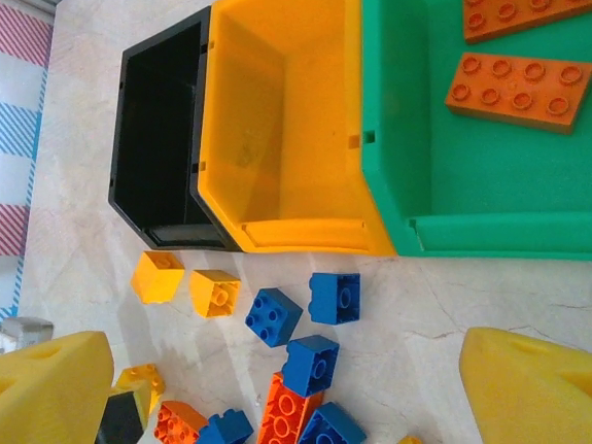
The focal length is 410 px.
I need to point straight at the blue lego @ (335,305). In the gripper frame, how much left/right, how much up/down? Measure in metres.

0.03 metres to the right; 0.10 metres down

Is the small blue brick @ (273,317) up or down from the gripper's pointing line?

down

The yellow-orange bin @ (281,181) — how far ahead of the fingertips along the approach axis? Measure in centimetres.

23 centimetres

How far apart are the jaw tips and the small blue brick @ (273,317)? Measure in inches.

8 inches

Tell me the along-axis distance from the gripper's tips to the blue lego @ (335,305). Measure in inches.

5 inches

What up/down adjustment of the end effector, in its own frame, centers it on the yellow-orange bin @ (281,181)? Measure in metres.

0.06 metres down

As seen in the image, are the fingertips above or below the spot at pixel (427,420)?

above

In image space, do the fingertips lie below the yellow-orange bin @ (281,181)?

yes

